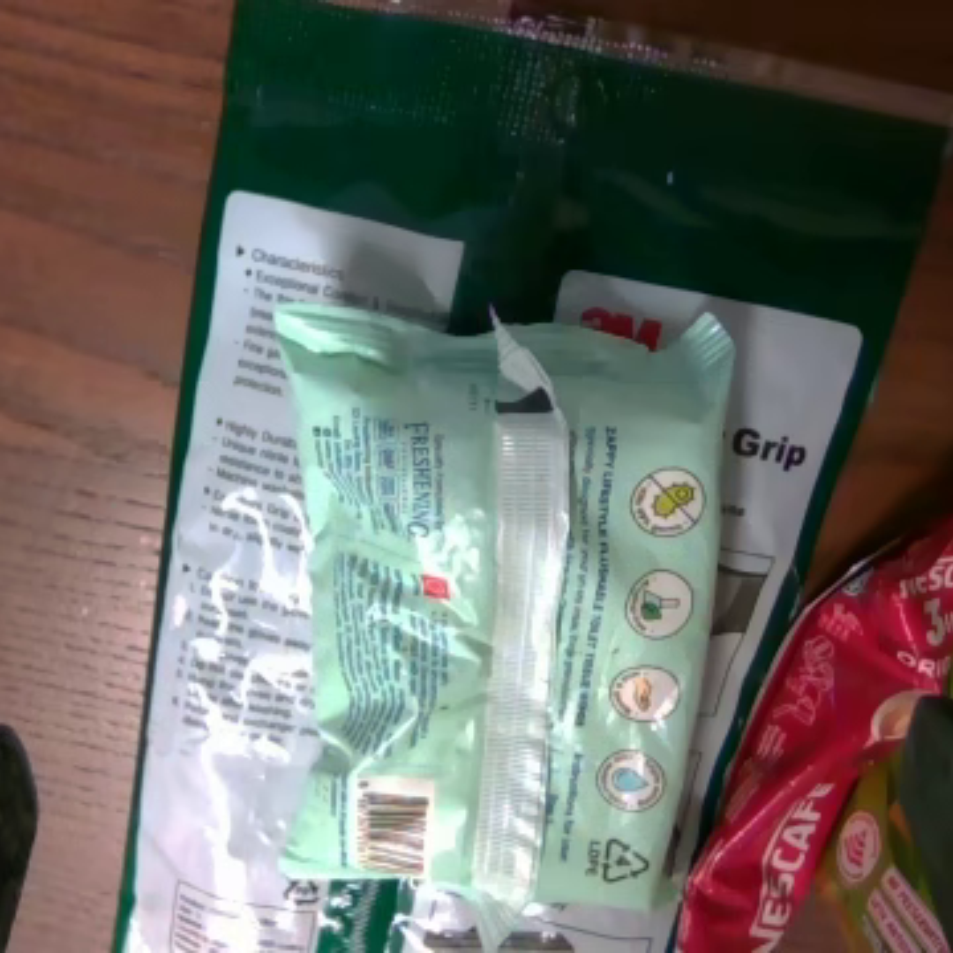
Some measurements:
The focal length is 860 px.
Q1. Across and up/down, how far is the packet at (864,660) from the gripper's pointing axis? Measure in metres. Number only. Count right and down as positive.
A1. [0.084, 0.035]

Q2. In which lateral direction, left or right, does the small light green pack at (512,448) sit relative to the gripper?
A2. right

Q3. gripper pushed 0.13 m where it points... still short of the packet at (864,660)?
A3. no

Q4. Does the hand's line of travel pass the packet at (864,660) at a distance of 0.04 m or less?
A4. no

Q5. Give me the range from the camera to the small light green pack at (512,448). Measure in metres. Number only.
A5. 0.145

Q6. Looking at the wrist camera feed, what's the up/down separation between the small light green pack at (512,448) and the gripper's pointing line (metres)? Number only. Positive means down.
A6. -0.014

